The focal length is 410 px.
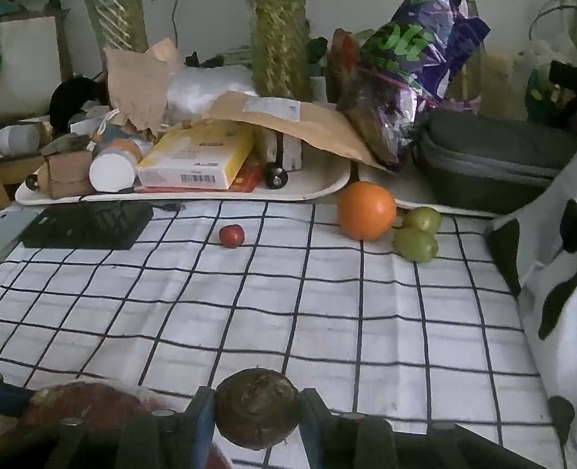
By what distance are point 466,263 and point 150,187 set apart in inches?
13.13

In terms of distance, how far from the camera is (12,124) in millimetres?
859

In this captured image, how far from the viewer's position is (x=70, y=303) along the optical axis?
0.32m

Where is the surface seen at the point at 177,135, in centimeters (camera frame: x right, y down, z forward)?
(-13.4, -12.5, 49.2)

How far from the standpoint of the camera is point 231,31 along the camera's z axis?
38.03 inches

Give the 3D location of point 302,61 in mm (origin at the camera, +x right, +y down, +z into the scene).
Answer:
(20, -223, 500)

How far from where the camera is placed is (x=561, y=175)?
302 mm

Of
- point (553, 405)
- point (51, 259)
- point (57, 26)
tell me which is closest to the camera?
point (553, 405)

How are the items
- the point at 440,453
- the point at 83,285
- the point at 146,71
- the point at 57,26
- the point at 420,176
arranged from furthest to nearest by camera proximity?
the point at 57,26, the point at 146,71, the point at 420,176, the point at 83,285, the point at 440,453

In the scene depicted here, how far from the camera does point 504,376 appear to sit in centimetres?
24.0

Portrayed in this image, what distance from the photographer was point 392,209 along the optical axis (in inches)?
13.61

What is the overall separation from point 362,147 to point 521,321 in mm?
241

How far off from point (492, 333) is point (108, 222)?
0.37m

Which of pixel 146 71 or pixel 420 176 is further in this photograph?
pixel 146 71

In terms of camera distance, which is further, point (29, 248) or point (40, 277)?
point (29, 248)

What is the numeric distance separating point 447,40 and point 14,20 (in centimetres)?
97.0

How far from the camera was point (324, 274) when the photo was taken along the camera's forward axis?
13.05 inches

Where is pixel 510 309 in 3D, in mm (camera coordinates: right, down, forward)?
(175, 52, 289)

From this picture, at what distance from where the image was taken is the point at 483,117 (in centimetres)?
41.6

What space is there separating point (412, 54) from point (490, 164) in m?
0.14

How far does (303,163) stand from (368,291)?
0.22 m

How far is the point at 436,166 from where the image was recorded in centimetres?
36.4

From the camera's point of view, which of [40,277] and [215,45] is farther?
[215,45]
